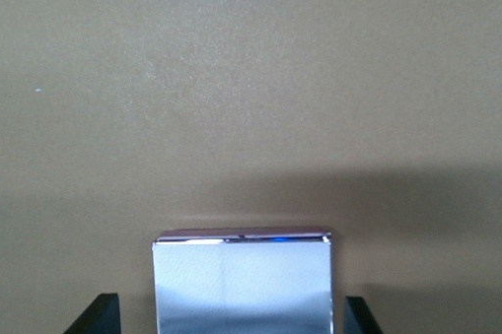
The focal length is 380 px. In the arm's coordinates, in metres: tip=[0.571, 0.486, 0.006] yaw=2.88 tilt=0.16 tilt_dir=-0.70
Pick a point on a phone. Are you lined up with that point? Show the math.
Phone: at (244, 307)
Where the gripper would land: (235, 305)
Gap right in the picture ≈ 0.005 m
Gap up in the picture ≈ 0.001 m
Picture right, in the arm's axes = (cos(yaw), sin(yaw)) = (cos(2.88), sin(2.88)) = (-0.966, 0.259)
Picture up, in the arm's axes = (-sin(yaw), cos(yaw)) = (-0.259, -0.966)
Move = gap right * picture right + gap up * picture up = 0.005 * (-0.966, 0.259) + 0.001 * (-0.259, -0.966) = (-0.005, 0.000) m
Target = tip + move = (0.571, 0.486) + (-0.005, 0.000) = (0.566, 0.486) m
Length of the move = sqrt((-0.005)^2 + 0.000^2) = 0.005 m
Lined up (within 0.02 m)? 0.005 < 0.02, so yes
